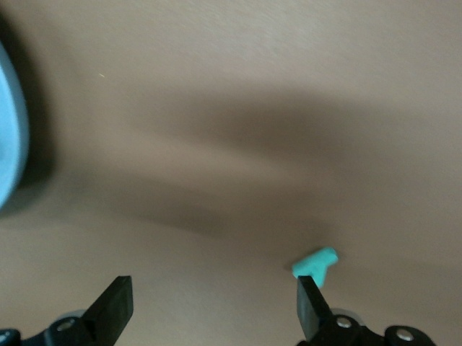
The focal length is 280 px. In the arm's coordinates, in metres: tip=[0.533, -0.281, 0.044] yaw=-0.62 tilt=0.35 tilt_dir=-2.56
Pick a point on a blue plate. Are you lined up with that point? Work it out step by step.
Blue plate: pixel (11, 144)
Going straight down, the gripper lands at: (227, 233)
Offset right in the image ≈ -0.145 m
Offset up in the image ≈ 0.069 m
Image right, in the arm's axes = (cos(yaw), sin(yaw)) = (cos(-0.62), sin(-0.62)) = (0.814, -0.581)
Image up, in the arm's axes = (-sin(yaw), cos(yaw)) = (0.581, 0.814)
Move = offset right × image right + offset up × image up = -0.145 × (0.814, -0.581) + 0.069 × (0.581, 0.814) = (-0.078, 0.140) m
Goal = tip + move = (0.533, -0.281) + (-0.078, 0.140) = (0.455, -0.141) m
Distance to move = √((-0.078)² + 0.140²) = 0.160 m
Lined up (within 0.02 m)? 0.160 ≥ 0.02, so no
